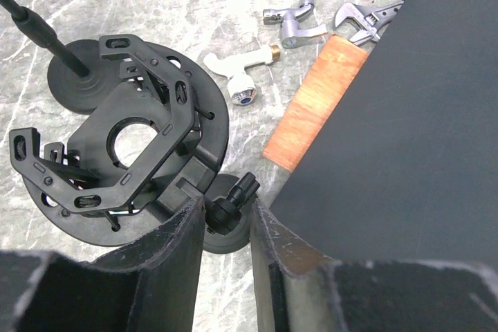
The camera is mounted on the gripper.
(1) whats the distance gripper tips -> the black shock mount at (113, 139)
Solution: Around 8.4 cm
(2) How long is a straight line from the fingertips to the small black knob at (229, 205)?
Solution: Around 0.5 cm
